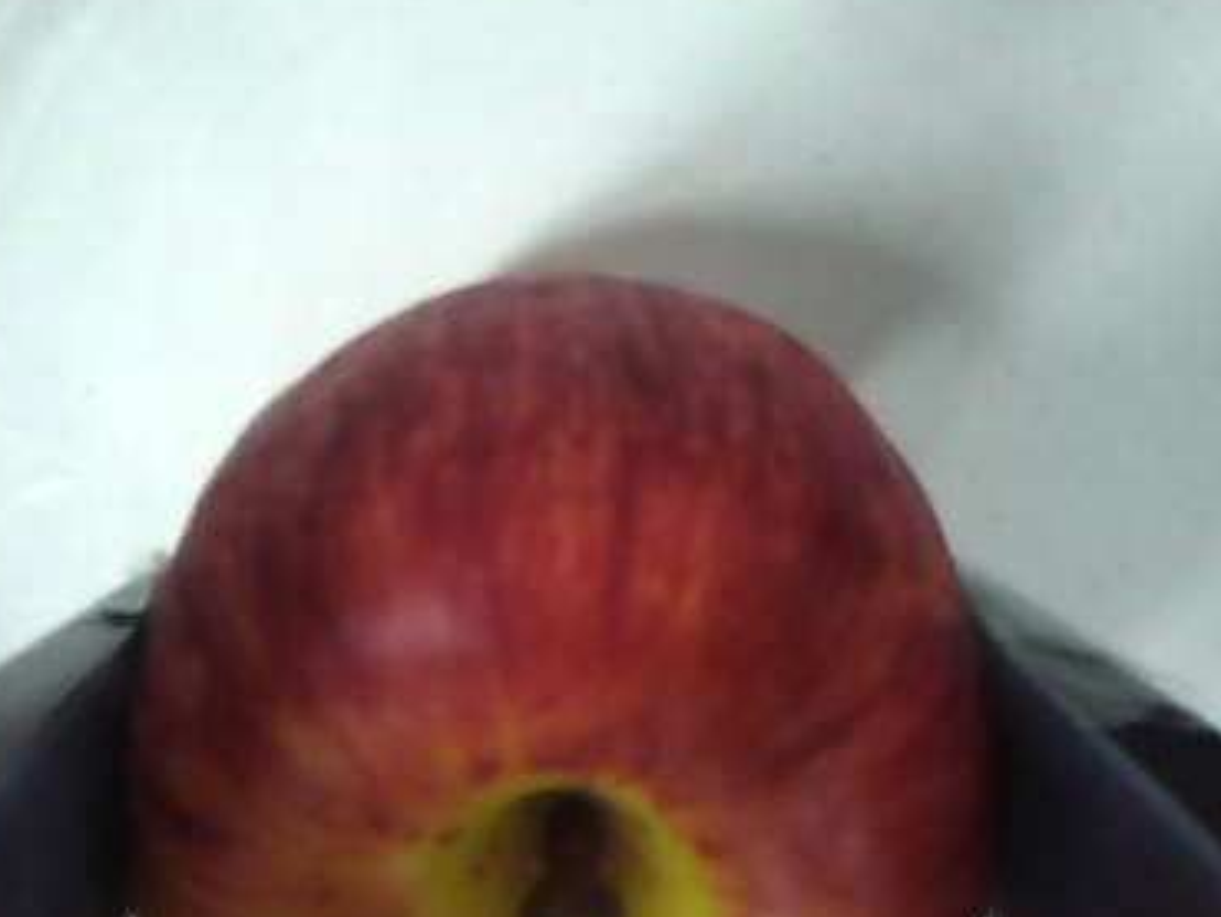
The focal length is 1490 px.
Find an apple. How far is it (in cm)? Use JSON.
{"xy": [560, 673], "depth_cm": 9.3}
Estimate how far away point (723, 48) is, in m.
0.153
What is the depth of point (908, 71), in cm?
15.1
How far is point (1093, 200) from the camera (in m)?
0.151
